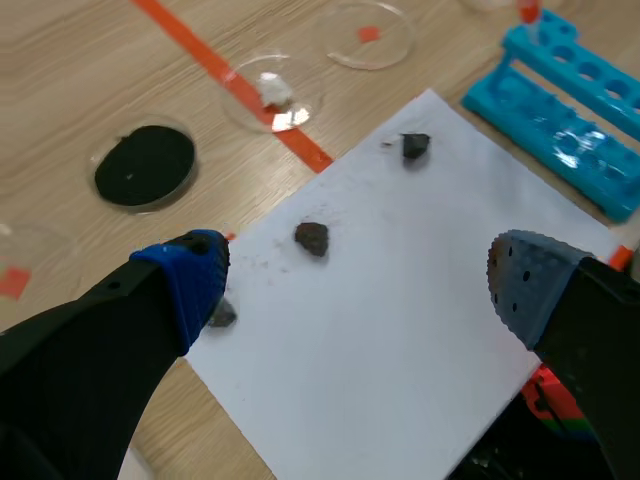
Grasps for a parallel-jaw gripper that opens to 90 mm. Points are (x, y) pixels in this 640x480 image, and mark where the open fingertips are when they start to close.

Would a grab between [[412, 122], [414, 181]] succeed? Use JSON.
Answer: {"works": true}

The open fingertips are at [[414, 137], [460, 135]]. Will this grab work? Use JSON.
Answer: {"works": false, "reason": "finger_hits_object"}

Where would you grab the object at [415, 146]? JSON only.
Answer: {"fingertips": [[413, 131], [415, 171]]}

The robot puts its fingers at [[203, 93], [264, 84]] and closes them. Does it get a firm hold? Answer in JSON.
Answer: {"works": false, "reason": "finger_hits_object"}

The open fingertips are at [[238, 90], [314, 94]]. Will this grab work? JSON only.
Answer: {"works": true}

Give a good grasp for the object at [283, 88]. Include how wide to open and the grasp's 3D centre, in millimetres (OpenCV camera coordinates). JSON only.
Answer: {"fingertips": [[247, 95], [304, 90]], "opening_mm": 50, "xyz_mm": [-42, -137, 348]}

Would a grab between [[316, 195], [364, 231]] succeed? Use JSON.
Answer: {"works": false, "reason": "misses"}

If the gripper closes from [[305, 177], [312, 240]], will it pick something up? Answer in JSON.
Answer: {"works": false, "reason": "finger_hits_object"}

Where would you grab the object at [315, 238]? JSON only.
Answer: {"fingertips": [[282, 241], [342, 241]]}

